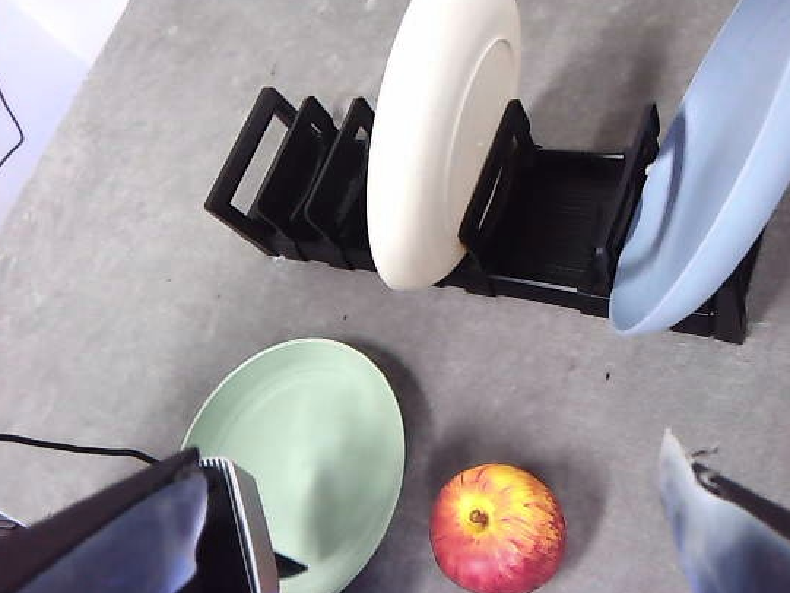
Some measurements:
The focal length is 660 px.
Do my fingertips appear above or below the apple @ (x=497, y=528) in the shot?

above

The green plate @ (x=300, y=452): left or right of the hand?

left

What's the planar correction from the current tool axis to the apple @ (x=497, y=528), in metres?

right: 0.031 m / down: 0.146 m

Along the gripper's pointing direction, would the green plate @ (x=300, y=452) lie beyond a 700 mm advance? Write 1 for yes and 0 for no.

0

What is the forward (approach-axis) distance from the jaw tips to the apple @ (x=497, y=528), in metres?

0.172 m

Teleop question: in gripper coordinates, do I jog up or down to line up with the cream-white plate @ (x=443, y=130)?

up

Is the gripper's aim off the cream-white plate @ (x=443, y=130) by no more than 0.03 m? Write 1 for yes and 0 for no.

0

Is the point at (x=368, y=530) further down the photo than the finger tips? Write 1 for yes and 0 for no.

1

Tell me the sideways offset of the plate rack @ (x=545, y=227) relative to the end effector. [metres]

right: 0.077 m

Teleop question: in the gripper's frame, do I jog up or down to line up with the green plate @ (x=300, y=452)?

down

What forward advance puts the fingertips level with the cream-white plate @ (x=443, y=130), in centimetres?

23.8 cm

